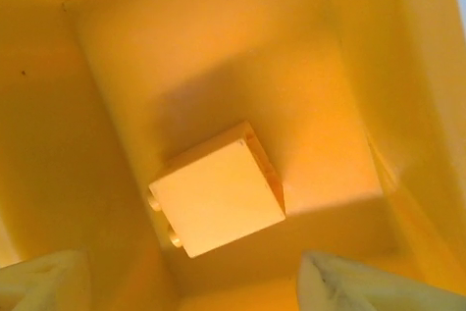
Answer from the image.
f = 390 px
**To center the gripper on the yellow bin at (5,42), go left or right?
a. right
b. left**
b

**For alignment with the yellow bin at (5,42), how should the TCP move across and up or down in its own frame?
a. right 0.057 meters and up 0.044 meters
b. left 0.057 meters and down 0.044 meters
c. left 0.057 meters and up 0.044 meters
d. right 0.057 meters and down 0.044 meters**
c

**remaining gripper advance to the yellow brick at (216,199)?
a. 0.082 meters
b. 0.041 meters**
b

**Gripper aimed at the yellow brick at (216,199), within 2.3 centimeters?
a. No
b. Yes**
b

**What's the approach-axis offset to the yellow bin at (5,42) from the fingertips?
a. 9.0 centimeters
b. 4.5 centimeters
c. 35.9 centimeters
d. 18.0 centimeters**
b

